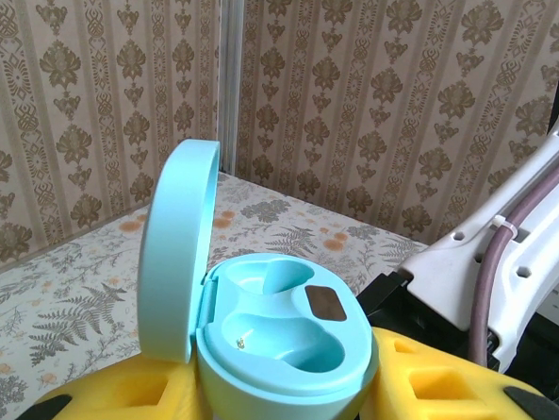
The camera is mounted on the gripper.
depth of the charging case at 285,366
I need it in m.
0.067
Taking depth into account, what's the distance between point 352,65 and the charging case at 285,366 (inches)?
32.3
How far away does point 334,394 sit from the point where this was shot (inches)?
2.6
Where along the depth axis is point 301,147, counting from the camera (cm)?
93.6
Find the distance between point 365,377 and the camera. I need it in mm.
70
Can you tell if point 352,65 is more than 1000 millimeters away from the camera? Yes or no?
no
